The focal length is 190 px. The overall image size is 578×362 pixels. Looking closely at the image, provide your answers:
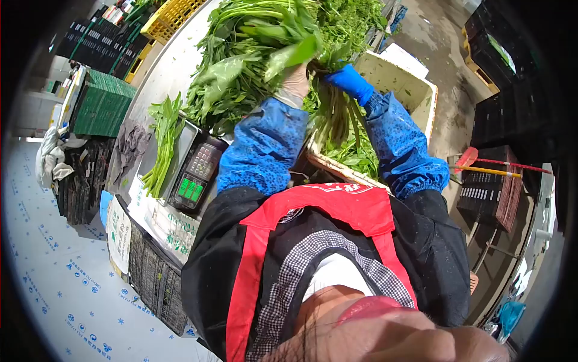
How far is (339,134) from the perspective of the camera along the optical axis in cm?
44.8

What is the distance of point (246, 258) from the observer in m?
0.180

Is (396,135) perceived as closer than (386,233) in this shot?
No

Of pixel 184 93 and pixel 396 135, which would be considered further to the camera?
pixel 184 93

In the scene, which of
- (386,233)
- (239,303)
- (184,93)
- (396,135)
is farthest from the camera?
(184,93)

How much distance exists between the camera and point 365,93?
0.947 ft

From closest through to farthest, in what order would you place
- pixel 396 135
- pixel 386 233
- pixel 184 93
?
pixel 386 233
pixel 396 135
pixel 184 93

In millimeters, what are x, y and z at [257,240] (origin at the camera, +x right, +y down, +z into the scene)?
(-36, 59, 206)

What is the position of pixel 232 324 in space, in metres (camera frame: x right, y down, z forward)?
(-0.054, 0.129, 0.137)

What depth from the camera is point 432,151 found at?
1182 mm

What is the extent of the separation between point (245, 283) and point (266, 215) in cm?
11.2

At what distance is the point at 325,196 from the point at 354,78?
0.232 metres

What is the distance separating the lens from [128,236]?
74.4cm

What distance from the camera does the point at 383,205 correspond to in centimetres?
23.7

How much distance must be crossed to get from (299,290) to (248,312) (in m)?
0.055

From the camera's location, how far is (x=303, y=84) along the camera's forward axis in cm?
29.4

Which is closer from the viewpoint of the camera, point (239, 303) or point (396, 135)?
point (239, 303)

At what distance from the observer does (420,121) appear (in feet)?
2.106

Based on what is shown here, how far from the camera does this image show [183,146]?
0.581 m

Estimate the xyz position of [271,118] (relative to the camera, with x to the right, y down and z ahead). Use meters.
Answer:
(-0.028, -0.117, 0.288)

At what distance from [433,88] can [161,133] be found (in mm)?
1141

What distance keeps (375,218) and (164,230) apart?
89.9 cm

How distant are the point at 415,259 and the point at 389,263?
0.034 metres
